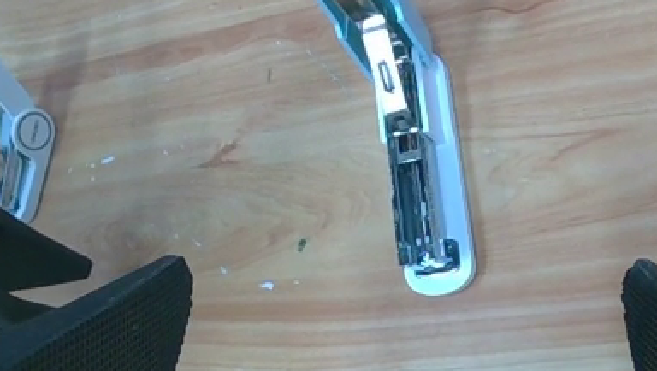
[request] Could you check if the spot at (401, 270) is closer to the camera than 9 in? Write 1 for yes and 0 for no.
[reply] 0
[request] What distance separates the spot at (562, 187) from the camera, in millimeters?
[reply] 289 mm
